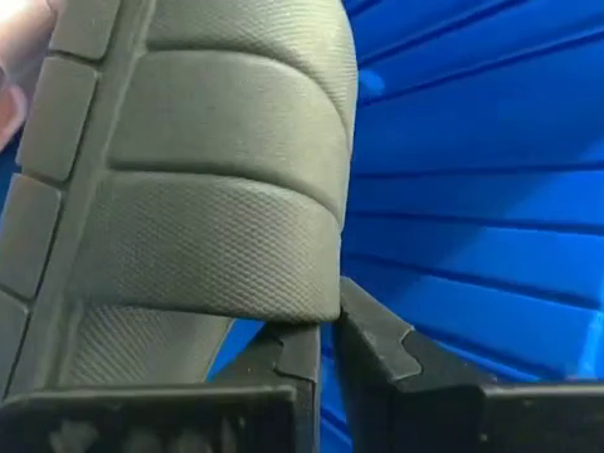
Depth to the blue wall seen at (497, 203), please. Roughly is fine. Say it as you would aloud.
Twenty-one centimetres.
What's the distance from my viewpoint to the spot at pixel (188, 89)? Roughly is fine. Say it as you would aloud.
Eight centimetres.
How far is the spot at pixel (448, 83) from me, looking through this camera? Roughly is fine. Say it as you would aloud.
Twenty-two centimetres.
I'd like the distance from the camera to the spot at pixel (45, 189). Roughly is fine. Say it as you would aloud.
Nine centimetres.
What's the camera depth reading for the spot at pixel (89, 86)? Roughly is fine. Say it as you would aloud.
Nine centimetres.
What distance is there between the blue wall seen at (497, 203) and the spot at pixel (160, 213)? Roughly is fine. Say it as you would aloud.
Eighteen centimetres.
